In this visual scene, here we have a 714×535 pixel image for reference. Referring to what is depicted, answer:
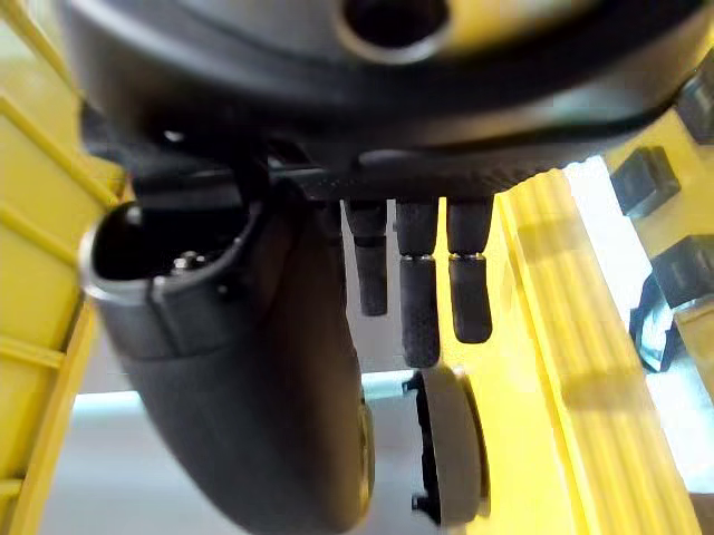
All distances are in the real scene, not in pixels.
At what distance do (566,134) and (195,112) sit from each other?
0.06 metres

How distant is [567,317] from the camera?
0.556 feet

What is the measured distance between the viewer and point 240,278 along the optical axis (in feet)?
0.15

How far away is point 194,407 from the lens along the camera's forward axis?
0.05m

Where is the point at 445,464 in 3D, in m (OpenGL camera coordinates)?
(0.070, -0.165, -0.289)

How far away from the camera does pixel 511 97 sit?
45 mm

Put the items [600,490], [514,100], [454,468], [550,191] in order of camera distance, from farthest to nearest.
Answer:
1. [454,468]
2. [550,191]
3. [600,490]
4. [514,100]

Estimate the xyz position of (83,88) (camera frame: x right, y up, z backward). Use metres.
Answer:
(-0.044, 0.029, -0.051)

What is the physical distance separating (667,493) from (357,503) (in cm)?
14.6

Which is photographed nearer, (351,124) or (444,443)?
(351,124)

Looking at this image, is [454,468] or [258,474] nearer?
[258,474]

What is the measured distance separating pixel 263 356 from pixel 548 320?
160 mm

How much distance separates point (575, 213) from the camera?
193 millimetres

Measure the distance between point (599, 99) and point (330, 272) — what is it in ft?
0.17

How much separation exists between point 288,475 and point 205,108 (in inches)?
2.52

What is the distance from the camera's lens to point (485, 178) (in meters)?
0.07

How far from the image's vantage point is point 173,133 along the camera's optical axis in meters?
0.05

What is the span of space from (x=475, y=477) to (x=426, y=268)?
25.0cm

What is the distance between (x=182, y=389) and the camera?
5.0 centimetres

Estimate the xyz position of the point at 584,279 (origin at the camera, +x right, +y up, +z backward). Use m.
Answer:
(0.116, -0.003, -0.177)

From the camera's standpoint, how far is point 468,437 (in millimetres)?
297

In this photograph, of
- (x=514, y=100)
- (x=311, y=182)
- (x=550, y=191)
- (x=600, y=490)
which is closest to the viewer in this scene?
(x=514, y=100)

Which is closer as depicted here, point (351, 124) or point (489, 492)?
point (351, 124)
